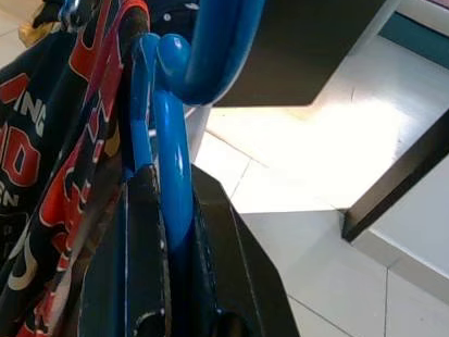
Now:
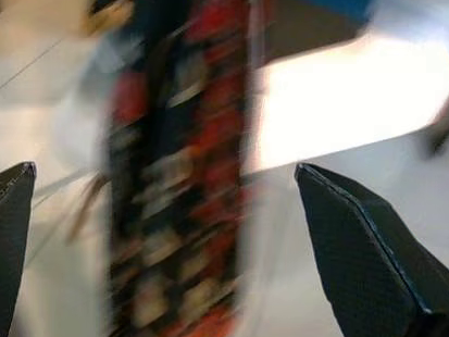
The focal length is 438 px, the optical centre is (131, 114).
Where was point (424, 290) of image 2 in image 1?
on the gripper
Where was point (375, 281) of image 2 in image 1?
on the gripper
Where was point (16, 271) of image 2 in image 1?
on the gripper
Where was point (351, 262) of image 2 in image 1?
on the gripper
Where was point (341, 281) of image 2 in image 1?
on the gripper
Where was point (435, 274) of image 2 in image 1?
on the gripper
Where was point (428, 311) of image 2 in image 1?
on the gripper
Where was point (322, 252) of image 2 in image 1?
on the gripper
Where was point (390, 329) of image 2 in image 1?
on the gripper
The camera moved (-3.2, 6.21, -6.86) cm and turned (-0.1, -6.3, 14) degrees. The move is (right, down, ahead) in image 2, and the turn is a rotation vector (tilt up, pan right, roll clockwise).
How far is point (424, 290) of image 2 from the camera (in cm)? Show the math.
Match in image 1: it moves with the camera, so can't triangulate
Depth ≈ 6.8 cm
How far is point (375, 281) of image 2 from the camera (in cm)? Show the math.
Match in image 1: it moves with the camera, so can't triangulate
Depth ≈ 7.8 cm
